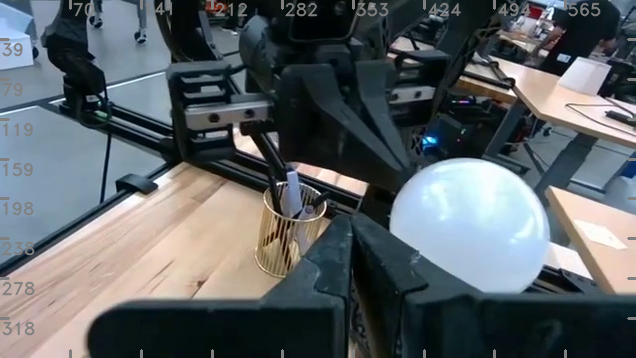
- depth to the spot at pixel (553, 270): 52.6 centimetres
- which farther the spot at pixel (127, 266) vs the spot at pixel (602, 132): the spot at pixel (602, 132)
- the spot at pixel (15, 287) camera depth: 32.9 centimetres
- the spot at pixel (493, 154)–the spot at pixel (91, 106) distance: 286.7 centimetres
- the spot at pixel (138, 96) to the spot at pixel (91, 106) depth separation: 174.0 centimetres
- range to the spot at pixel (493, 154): 272.7 centimetres
